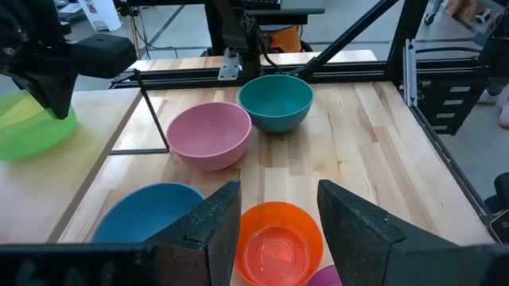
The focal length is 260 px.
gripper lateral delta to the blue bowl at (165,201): 14.6 cm left
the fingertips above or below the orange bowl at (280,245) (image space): Above
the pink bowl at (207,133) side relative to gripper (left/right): Left
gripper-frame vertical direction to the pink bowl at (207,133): Down
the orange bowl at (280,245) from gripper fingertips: 28.4 cm
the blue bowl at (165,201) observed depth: 37.7 cm
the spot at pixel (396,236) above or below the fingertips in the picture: Below
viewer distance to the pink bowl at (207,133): 51.1 cm
